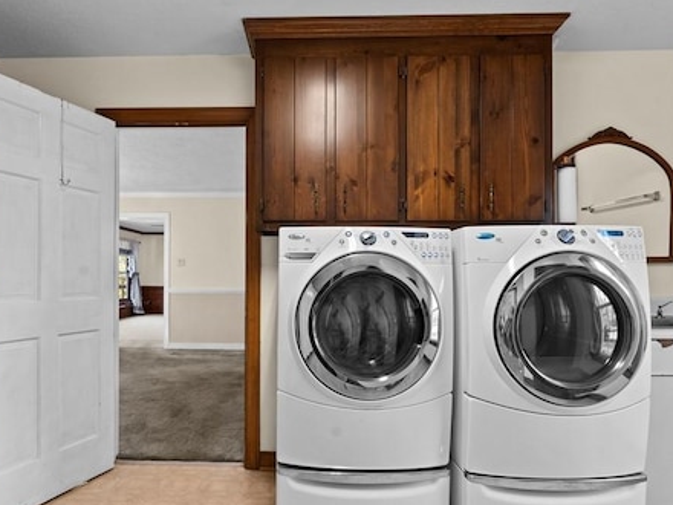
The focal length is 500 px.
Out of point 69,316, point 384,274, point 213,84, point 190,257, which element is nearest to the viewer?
point 384,274

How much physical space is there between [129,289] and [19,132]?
11.4m

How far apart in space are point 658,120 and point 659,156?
0.21m

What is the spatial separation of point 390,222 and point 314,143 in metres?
0.54

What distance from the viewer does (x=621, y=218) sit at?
115 inches

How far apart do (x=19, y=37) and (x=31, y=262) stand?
1248 millimetres

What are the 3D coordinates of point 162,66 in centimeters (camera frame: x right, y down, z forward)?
(-101, -107, 290)

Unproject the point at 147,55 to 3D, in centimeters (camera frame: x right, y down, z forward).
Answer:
(-110, -113, 289)

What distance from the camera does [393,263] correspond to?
1.86m

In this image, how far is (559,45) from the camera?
2.91 meters

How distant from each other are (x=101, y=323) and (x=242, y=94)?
1.53 m

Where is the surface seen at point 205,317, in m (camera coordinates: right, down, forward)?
(-1.95, 0.97, 7.30)

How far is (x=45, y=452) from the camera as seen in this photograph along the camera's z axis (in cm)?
229

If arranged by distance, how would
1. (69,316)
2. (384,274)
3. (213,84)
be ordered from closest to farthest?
(384,274) → (69,316) → (213,84)

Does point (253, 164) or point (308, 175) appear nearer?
point (308, 175)

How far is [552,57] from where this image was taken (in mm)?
2807

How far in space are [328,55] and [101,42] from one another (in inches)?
49.2

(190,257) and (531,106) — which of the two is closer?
(531,106)

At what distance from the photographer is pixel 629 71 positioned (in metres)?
2.98

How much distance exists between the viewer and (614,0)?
2.44 metres

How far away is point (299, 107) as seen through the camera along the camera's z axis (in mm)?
2492

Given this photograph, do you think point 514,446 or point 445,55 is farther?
point 445,55

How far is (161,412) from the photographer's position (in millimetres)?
3745
